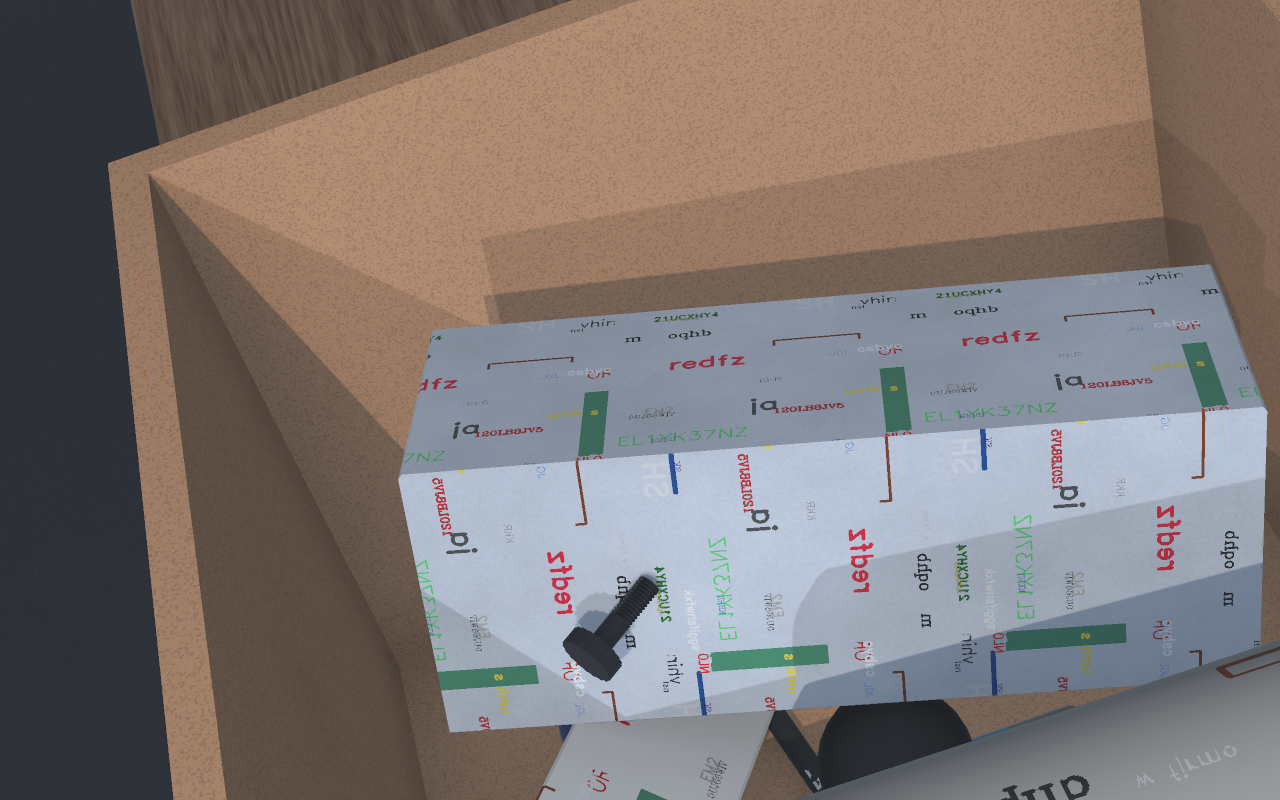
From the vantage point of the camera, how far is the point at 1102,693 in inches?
27.03

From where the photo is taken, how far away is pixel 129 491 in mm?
2048

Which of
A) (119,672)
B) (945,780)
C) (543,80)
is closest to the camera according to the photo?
(945,780)

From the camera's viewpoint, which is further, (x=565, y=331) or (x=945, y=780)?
(x=565, y=331)

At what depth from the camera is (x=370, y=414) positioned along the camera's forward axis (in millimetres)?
689

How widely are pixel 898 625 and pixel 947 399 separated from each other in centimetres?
5.8

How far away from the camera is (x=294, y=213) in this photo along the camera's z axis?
2.085 ft

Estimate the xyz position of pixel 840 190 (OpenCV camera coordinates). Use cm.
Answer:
(5.9, -6.2, 67.5)

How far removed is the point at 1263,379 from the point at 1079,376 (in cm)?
14.7

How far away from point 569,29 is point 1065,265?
191 millimetres

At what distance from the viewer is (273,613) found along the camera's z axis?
0.573 m

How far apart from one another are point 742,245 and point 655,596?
0.160 metres

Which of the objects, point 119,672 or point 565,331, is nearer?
point 565,331

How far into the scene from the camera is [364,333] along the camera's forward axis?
669mm

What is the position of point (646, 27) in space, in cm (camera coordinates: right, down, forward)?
(0.2, -10.2, 62.3)

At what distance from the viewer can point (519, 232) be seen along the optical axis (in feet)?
2.158

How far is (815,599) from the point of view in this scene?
55.2cm
